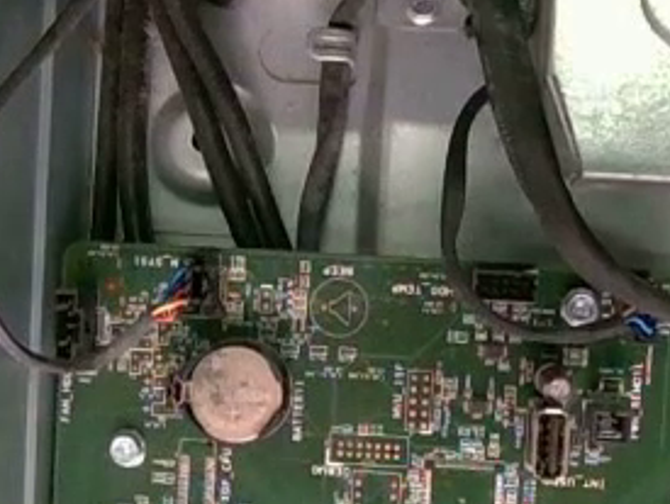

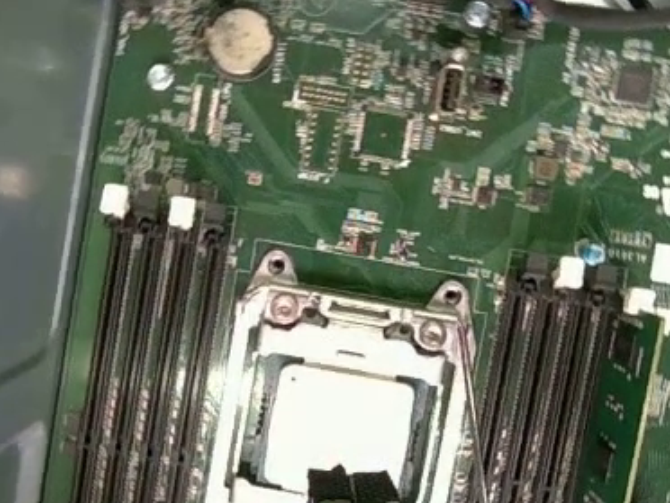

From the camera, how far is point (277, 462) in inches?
8.7 inches.
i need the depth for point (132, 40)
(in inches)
8.7 inches.
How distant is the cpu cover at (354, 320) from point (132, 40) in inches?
4.4 inches.
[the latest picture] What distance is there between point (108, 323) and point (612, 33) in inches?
7.1 inches.
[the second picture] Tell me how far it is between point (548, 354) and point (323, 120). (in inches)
4.0 inches.
